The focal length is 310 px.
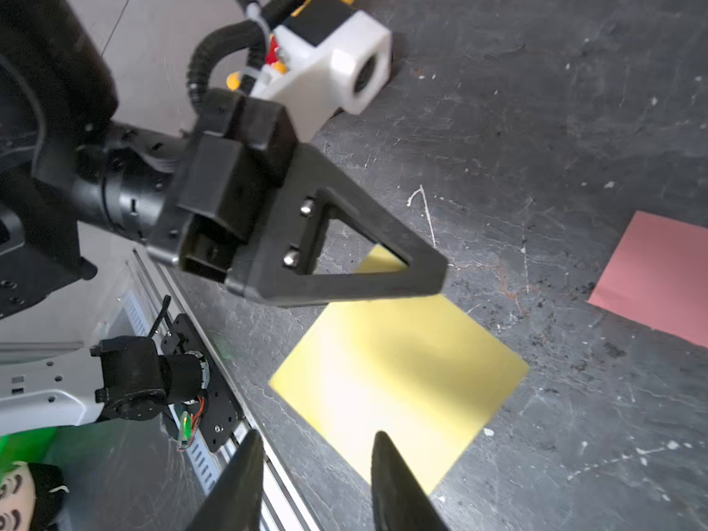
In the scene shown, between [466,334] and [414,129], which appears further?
[414,129]

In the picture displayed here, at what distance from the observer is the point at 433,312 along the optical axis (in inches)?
5.53

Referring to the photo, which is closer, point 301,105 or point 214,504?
point 214,504

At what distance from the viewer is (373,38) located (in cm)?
15.6

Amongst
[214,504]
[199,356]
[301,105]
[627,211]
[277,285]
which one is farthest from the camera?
[199,356]

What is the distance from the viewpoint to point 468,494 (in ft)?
0.933

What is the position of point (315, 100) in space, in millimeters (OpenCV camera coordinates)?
(-20, -77, 155)

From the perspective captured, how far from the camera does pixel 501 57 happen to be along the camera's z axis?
342 millimetres

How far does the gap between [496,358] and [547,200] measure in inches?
8.72

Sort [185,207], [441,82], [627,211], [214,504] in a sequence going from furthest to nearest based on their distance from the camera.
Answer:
[441,82] → [627,211] → [185,207] → [214,504]

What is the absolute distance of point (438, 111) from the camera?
36.2cm

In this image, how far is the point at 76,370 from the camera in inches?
11.77

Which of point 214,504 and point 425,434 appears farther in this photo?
point 425,434

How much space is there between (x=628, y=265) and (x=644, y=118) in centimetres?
11.6

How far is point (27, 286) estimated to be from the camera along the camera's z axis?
0.455 ft

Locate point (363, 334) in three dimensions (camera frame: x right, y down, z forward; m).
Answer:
(0.003, 0.029, 0.140)

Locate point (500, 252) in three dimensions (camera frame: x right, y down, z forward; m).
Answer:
(0.135, -0.011, 0.310)

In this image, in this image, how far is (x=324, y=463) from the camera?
0.343 m

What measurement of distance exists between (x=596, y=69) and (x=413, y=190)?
0.180 metres

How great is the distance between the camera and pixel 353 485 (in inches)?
12.83

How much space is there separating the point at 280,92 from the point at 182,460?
495 mm

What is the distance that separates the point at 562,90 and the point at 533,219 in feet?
0.383
